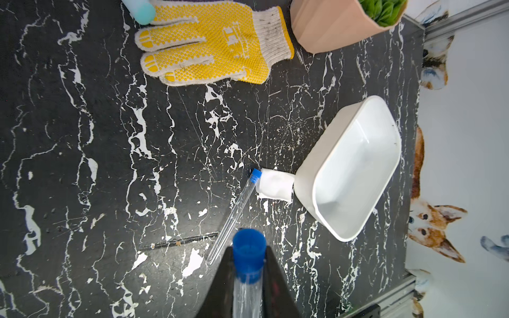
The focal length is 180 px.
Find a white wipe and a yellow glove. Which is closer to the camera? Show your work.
White wipe: pixel (274, 186), depth ≈ 31.0 cm
Yellow glove: pixel (220, 40), depth ≈ 25.4 cm
Compare the depths: 25.4 < 31.0
Closer: yellow glove
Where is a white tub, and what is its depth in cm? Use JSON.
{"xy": [343, 175], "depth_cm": 39.7}
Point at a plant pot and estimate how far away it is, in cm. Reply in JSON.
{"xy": [331, 24], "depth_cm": 24.9}
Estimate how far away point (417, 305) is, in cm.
58.6
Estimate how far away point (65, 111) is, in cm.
20.0
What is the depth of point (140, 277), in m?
0.244
